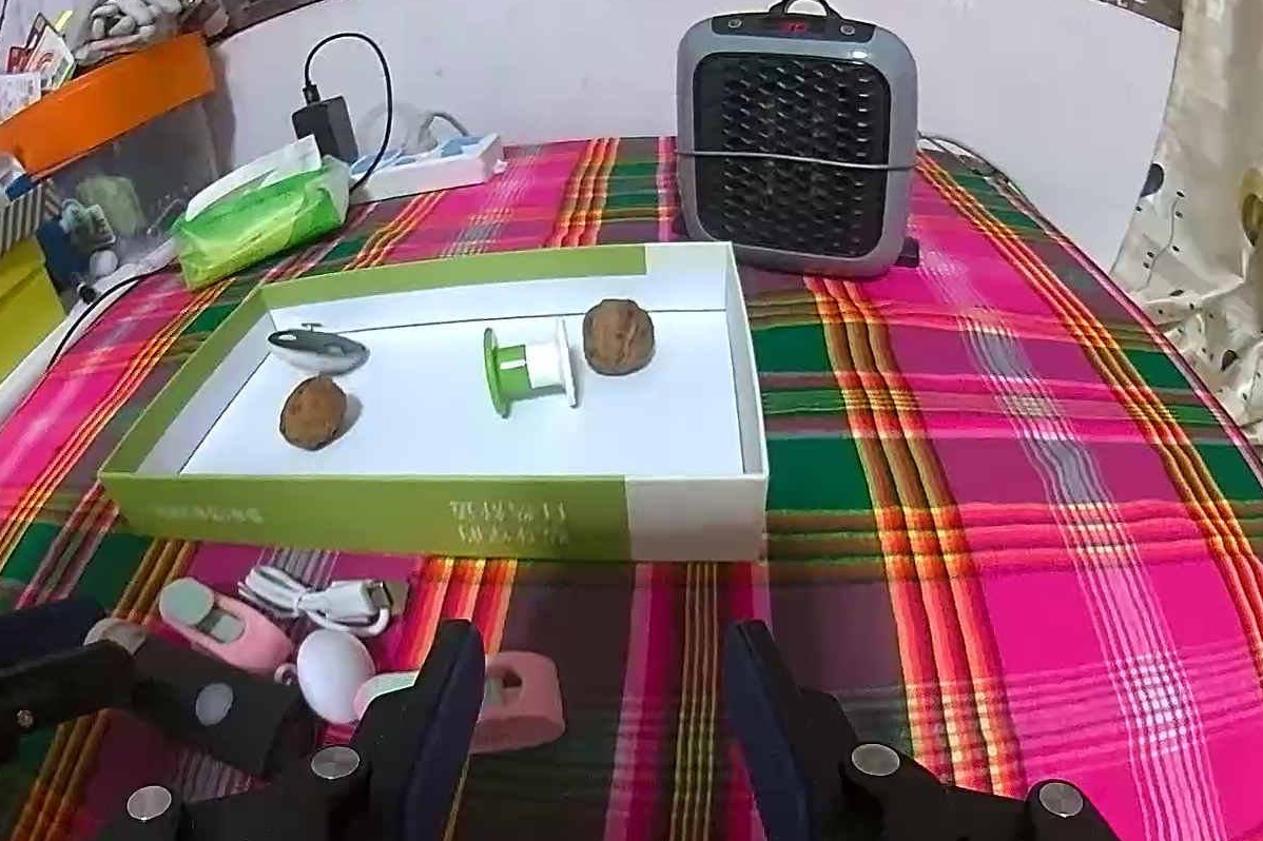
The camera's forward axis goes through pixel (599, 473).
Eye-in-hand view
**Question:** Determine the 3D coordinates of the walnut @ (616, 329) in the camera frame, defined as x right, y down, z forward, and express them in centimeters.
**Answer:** [0.7, -5.5, 24.3]

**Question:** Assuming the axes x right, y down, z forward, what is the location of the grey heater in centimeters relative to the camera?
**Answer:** [9.1, -16.3, 24.9]

